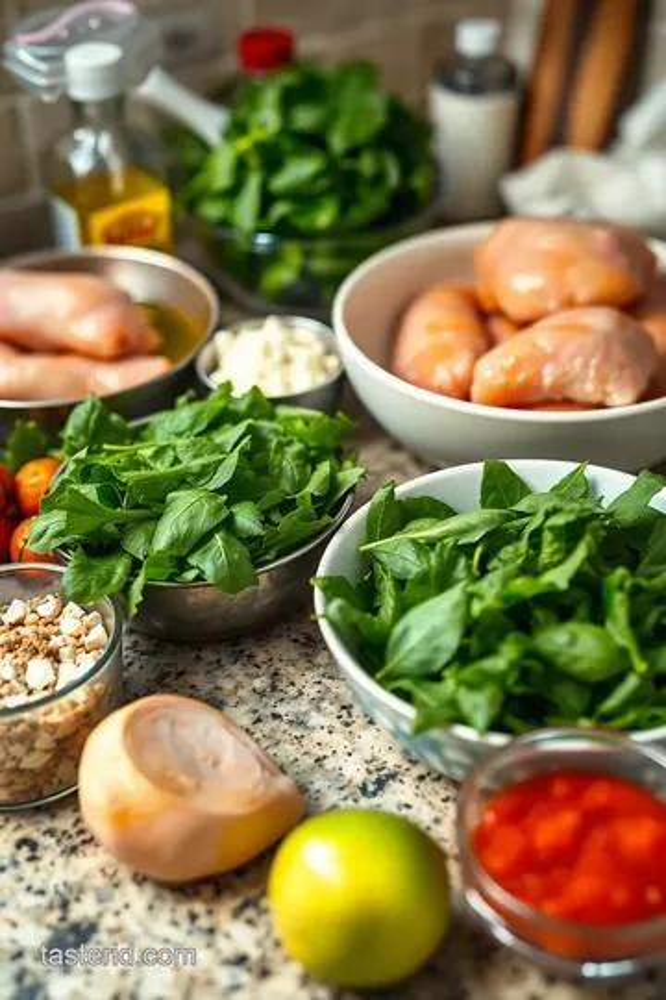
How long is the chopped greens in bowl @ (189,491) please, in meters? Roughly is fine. 0.16 m
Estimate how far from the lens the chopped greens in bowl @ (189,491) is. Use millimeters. 886 mm
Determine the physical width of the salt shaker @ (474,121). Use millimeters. 58 mm
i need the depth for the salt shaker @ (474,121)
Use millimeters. 1257 mm
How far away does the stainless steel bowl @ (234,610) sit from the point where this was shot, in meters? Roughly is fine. 0.91 m
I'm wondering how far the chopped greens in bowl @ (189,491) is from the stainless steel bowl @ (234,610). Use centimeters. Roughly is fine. 6 cm
